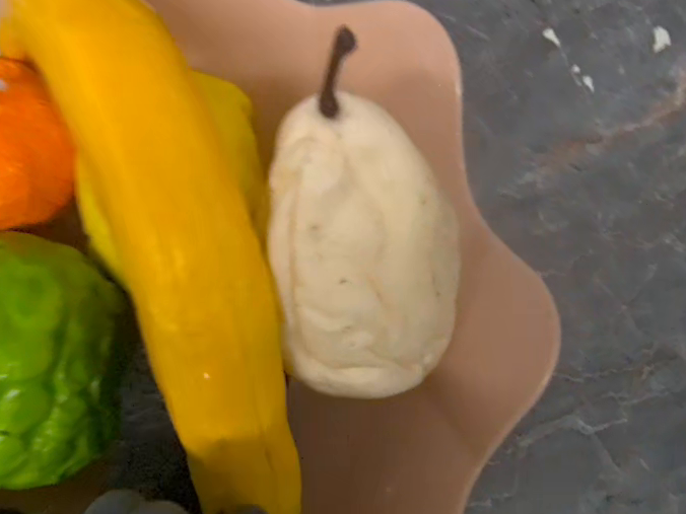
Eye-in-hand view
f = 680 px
For the spot at <26, 304> and the spot at <389, 106>, which is farther from the camera? Use a full sentence.
=> Of the two, the spot at <26, 304> and the spot at <389, 106>, the farther is the spot at <389, 106>.
The spot at <479, 115> is how far from the camera? Use a full sentence.
=> The distance from the camera to the spot at <479, 115> is 29.5 centimetres.
Where along the depth axis is the spot at <477, 320>, counting from the camera? Use a full sentence.
=> The camera depth at the spot at <477, 320> is 21.2 centimetres.
How far is the spot at <479, 115> to the spot at <477, 320>? Use a full sentence.
=> The distance from the spot at <479, 115> to the spot at <477, 320> is 11.2 centimetres.
how far away is the spot at <160, 294> from the camera in this shot
Use a full sentence.
=> From the viewpoint of this photo, the spot at <160, 294> is 15.8 centimetres away.
What's the camera's distance to the spot at <31, 206>? Use a full sentence.
=> From the look of it, the spot at <31, 206> is 21.4 centimetres from the camera.
